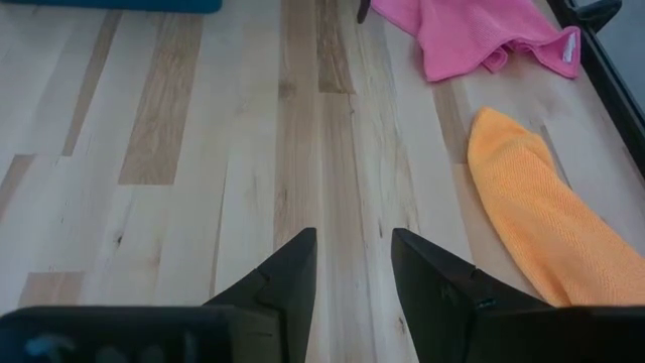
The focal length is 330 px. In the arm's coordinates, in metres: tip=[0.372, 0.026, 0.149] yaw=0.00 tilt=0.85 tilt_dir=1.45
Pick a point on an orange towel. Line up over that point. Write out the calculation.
Orange towel: at (545, 222)
Spot straight below the gripper: (307, 305)
Gap right in the picture ≈ 0.197 m
Gap up in the picture ≈ 0.064 m
Picture right, in the arm's axes = (cos(yaw), sin(yaw)) = (cos(0.00), sin(0.00)) = (1.000, 0.000)
Picture up, in the arm's axes = (-sin(yaw), cos(yaw)) = (0.000, 1.000)
Move = gap right × picture right + gap up × picture up = 0.197 × (1.000, 0.000) + 0.064 × (0.000, 1.000) = (0.197, 0.064) m
Goal = tip + move = (0.372, 0.026) + (0.197, 0.064) = (0.569, 0.090) m
Length of the move = √(0.197² + 0.064²) = 0.207 m
Already lined up (within 0.02 m)? 0.207 ≥ 0.02, so no
